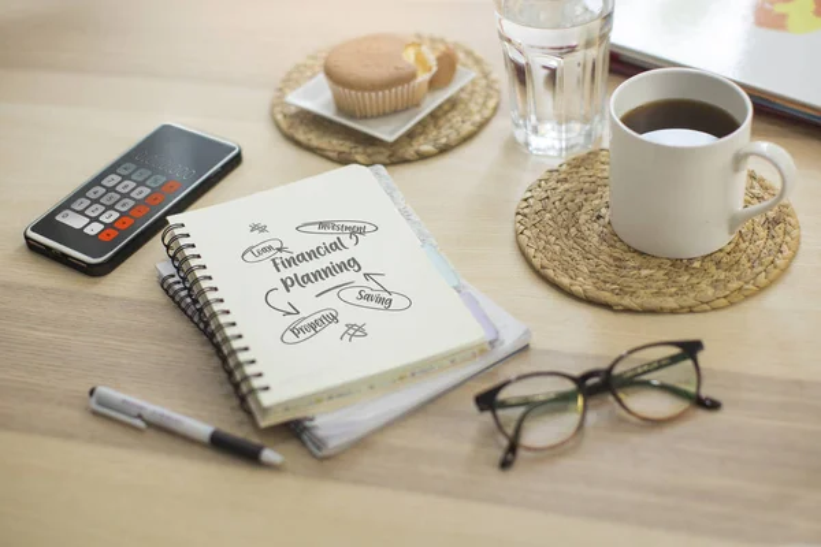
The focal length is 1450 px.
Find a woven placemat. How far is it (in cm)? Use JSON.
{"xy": [628, 271], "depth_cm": 90.9}
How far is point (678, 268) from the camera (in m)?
0.906
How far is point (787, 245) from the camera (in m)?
0.916
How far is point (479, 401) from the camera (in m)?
0.827
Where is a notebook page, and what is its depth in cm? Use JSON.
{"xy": [327, 283], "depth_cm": 89.5}
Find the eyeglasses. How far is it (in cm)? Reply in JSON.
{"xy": [567, 395], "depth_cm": 83.6}
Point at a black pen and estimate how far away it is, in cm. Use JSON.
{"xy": [175, 424], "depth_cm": 84.5}
